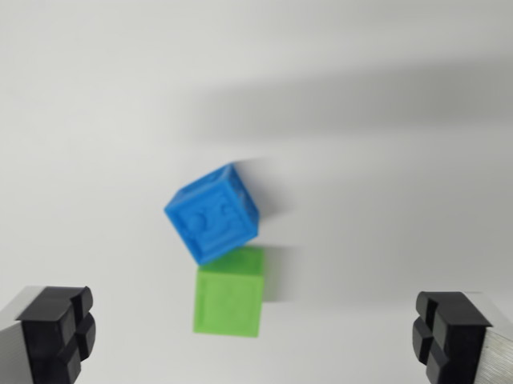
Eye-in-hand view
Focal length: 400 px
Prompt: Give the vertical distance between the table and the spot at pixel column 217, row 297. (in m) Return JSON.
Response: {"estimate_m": 0.053}

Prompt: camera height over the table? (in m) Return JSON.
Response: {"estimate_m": 0.339}

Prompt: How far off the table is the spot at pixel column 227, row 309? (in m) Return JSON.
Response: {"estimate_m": 0.053}

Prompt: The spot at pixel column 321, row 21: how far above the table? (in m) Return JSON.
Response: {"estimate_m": 0.000}

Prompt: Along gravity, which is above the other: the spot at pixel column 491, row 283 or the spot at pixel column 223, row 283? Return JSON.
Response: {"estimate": "spot at pixel column 223, row 283"}

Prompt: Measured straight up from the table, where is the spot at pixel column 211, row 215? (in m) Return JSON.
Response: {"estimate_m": 0.048}

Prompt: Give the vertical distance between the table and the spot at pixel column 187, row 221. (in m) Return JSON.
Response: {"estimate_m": 0.048}

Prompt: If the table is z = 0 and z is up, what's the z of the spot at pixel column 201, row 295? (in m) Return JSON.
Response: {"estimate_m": 0.053}

